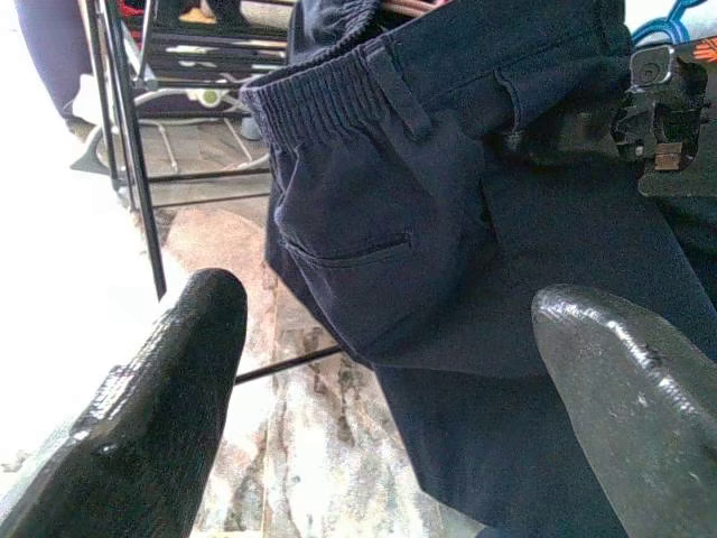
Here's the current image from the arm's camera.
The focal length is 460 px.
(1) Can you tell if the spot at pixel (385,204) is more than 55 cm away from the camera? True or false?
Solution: false
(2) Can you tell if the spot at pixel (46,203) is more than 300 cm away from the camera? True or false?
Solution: false
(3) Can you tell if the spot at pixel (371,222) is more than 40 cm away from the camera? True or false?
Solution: false
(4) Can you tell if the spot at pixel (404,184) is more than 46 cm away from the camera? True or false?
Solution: false
